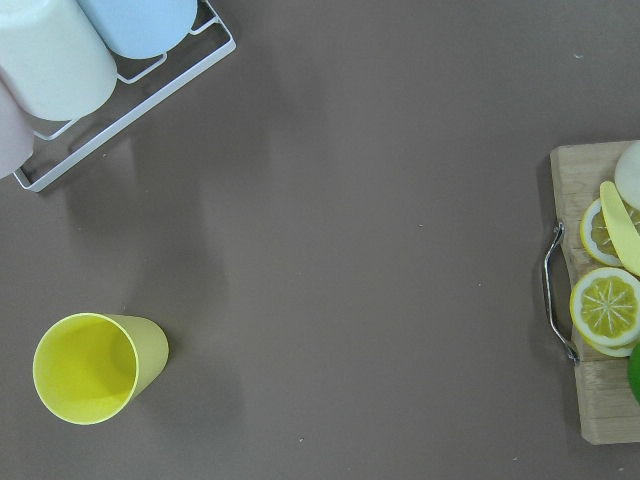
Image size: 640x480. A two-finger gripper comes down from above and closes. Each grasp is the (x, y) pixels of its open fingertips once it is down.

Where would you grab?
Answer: [[90, 303], [123, 419]]

